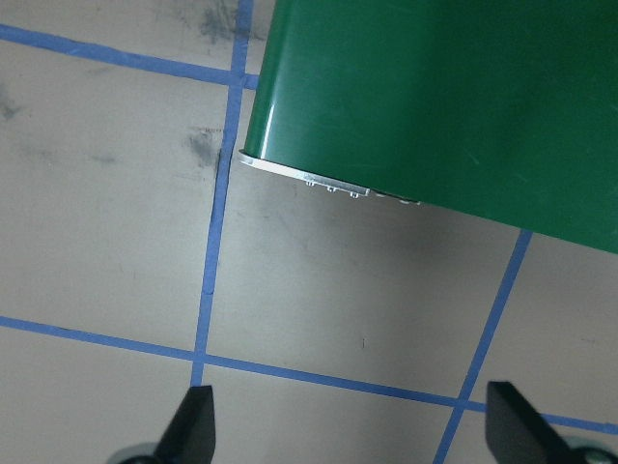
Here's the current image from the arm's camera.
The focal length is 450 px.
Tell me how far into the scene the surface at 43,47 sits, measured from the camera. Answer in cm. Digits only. 31.2
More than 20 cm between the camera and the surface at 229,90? yep
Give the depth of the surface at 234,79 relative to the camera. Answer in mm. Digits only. 317
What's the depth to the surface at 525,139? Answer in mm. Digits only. 259
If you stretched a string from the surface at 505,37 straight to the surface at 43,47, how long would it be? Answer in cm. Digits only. 30.3
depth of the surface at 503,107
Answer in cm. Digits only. 25.4
